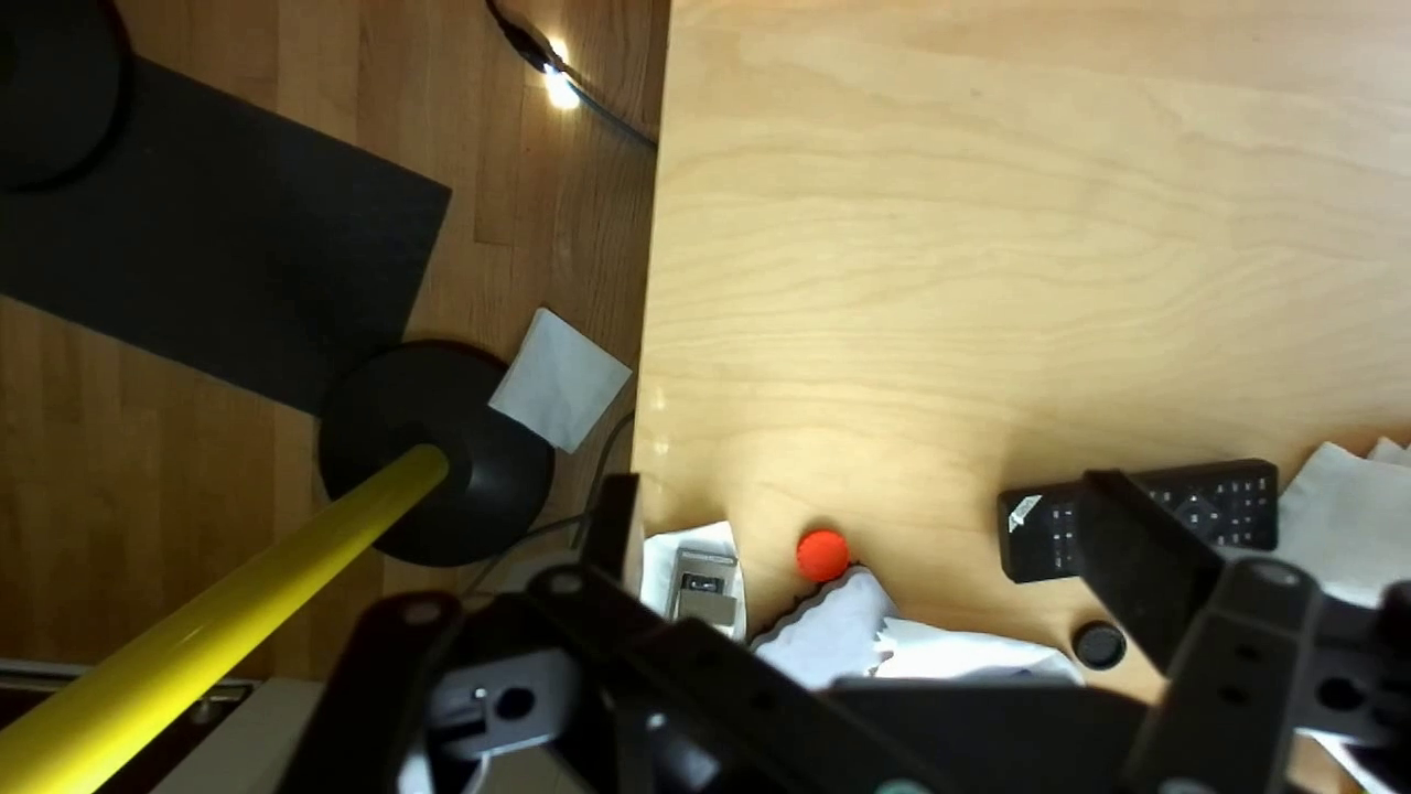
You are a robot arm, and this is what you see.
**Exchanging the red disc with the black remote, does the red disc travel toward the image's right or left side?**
Right

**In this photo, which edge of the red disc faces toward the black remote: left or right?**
Right

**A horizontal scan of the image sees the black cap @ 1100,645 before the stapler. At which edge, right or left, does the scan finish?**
Left

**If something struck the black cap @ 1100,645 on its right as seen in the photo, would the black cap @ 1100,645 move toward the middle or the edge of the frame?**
The middle

